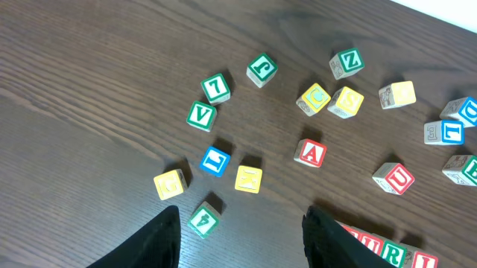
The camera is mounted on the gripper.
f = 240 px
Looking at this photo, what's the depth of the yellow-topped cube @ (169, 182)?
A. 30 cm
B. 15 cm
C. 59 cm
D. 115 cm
A. 30 cm
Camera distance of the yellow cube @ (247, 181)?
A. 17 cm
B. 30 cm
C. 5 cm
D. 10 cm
B. 30 cm
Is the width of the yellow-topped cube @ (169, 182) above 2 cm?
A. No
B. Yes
B. Yes
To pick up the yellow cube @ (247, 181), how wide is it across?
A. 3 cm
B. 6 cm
A. 3 cm
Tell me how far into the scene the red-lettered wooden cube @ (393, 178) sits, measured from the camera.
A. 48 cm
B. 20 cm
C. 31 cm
C. 31 cm
